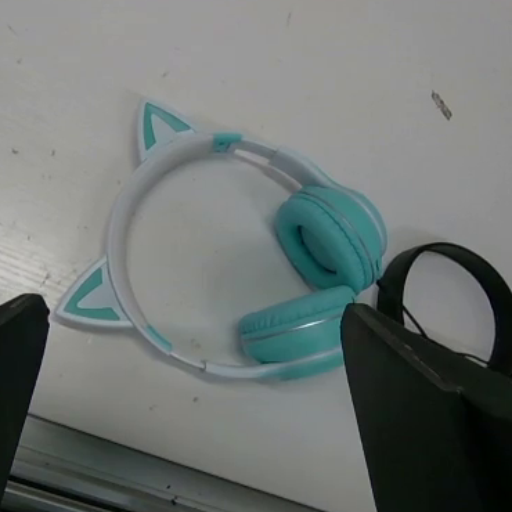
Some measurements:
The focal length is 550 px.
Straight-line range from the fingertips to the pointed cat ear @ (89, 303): 22 centimetres.
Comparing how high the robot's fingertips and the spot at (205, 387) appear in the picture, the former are higher.
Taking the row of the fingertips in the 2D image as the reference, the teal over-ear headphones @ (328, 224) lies above it.
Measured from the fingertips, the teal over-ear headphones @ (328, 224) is 24 centimetres away.
